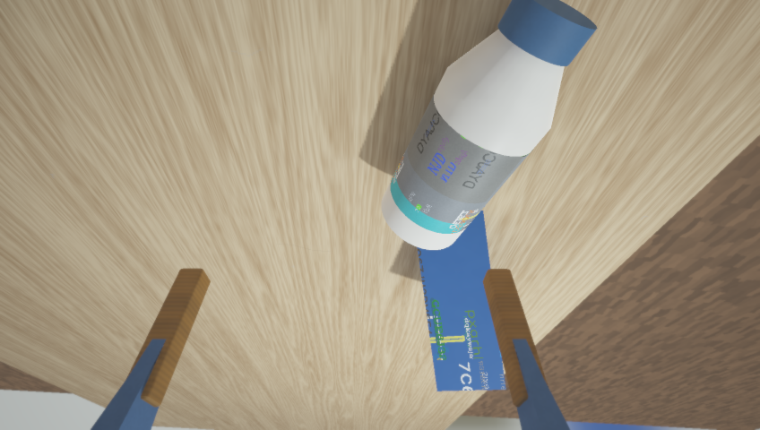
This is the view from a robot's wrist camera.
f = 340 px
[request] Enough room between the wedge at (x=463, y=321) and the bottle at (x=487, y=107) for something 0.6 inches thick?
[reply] Yep.
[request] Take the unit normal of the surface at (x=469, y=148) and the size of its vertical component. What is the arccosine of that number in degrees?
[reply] 23
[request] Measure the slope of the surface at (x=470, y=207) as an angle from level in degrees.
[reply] 21
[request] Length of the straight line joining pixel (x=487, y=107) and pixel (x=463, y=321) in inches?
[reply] 6.4
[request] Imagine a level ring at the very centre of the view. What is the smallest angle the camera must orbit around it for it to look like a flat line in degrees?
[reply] 42
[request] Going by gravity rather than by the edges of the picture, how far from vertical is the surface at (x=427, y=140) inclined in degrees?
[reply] 25
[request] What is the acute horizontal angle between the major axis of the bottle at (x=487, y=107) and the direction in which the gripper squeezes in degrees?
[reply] 71
